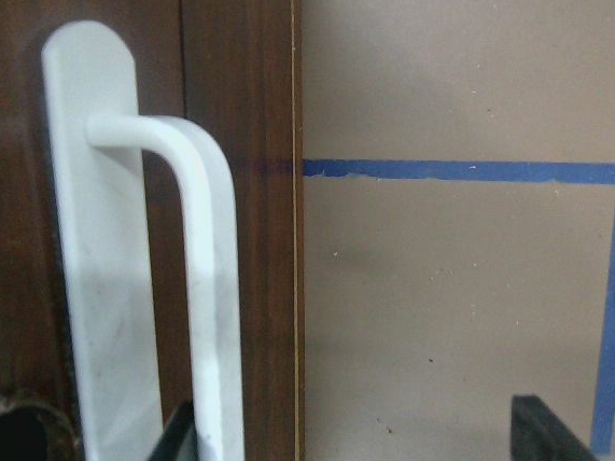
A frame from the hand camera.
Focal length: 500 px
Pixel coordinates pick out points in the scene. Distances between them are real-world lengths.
[request] Now find how far point (x=408, y=330) is from point (x=107, y=295).
[reply] around 188mm
[request] How far into the scene is point (x=438, y=416), counting from the camera?
[reply] around 278mm
[request] Find the distance between point (x=408, y=330) and the camera.
[reply] around 275mm
